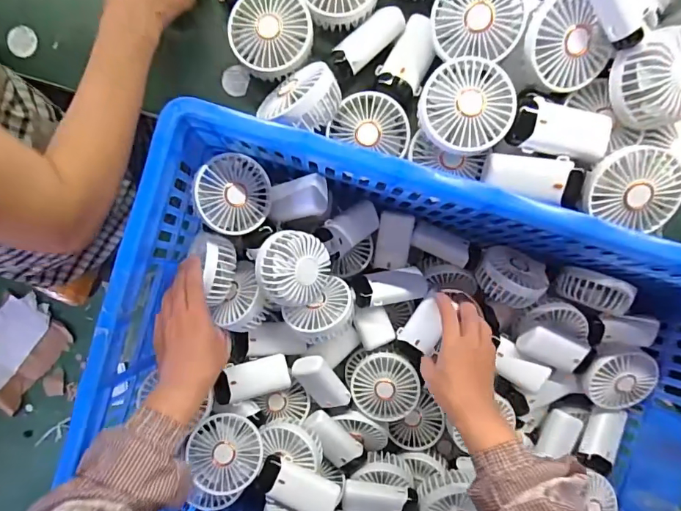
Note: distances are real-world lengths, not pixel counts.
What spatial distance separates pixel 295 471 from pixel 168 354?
0.202m

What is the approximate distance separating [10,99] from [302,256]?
360mm

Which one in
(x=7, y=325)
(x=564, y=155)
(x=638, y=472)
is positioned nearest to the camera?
(x=564, y=155)

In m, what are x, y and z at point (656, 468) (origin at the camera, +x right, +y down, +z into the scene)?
(0.377, 0.256, 0.523)

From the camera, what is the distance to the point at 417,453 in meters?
0.608

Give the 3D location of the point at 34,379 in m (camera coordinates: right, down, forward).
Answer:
(-0.846, 0.343, 1.139)

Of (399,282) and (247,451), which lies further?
(399,282)

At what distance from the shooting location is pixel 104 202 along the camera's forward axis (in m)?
0.420

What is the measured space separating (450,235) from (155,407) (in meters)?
0.422

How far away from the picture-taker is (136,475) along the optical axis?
35.2 cm

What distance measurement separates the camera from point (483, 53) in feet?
1.477

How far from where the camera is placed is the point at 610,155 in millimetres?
434

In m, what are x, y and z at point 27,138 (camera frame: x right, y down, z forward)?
(-0.343, -0.127, 0.469)

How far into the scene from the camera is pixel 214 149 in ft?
1.710

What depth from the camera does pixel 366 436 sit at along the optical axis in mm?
578

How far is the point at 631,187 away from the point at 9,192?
1.797 feet

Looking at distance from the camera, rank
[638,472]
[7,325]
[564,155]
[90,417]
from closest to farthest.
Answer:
[90,417]
[564,155]
[638,472]
[7,325]

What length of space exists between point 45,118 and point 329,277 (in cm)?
37.5

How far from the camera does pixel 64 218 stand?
38.3cm

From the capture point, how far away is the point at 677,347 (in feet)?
1.861

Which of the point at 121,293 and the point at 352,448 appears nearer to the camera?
the point at 121,293

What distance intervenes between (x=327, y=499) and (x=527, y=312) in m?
0.346

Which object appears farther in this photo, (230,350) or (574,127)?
(230,350)
